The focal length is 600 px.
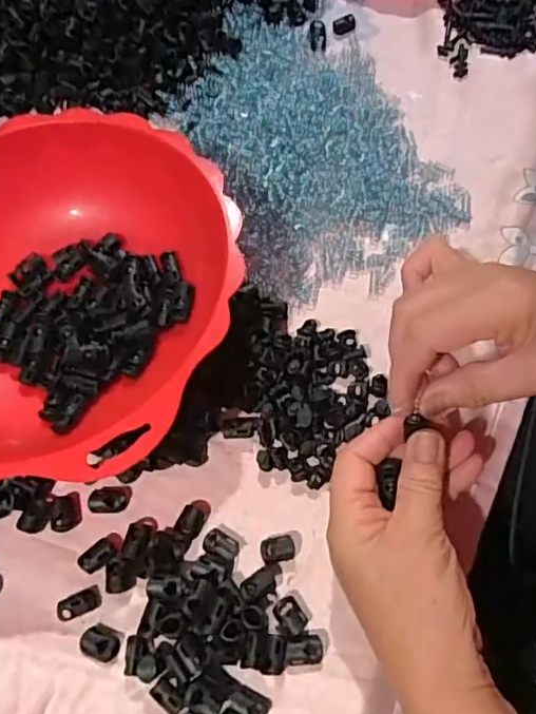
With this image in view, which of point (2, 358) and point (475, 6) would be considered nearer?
point (2, 358)

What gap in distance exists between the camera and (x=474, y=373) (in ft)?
0.98

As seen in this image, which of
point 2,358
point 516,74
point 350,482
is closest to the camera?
point 350,482

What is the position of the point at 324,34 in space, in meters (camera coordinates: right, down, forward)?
(0.051, -0.287, 0.516)

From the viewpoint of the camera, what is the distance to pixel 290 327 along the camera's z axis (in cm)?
41.6

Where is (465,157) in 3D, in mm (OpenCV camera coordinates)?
(156, -157, 451)

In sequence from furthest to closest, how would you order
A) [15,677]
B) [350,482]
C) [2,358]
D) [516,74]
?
[516,74], [2,358], [15,677], [350,482]

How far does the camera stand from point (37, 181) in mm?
431

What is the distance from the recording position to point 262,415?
384 mm

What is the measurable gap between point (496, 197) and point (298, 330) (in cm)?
18.4

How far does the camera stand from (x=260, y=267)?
0.43 meters

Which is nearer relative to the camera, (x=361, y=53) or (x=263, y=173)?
(x=263, y=173)

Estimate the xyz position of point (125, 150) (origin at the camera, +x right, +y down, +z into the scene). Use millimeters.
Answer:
(-94, -140, 408)

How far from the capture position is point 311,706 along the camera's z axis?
0.33 meters

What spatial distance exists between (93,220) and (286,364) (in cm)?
17.6

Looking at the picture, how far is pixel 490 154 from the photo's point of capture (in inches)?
17.58

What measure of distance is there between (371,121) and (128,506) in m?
0.34

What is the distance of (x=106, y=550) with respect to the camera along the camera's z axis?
368mm

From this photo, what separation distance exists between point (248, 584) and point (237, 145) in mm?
316

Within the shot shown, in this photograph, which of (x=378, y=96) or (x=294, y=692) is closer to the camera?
(x=294, y=692)

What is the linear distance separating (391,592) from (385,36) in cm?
46.5

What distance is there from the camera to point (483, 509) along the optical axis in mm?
372

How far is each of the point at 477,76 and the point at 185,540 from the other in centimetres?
42.4
